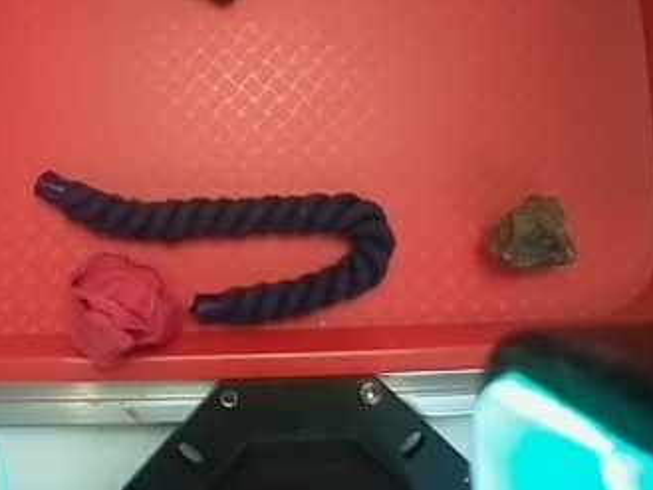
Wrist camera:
The camera sees pixel x=556, y=133 at a depth of 12 inches.
The vector from the rock at x=532, y=235 to pixel x=4, y=243 has a length of 9 inches.
From the lens, pixel x=370, y=167 is about 12 inches away.
Pixel x=227, y=362 has a depth from the camera of 11 inches.
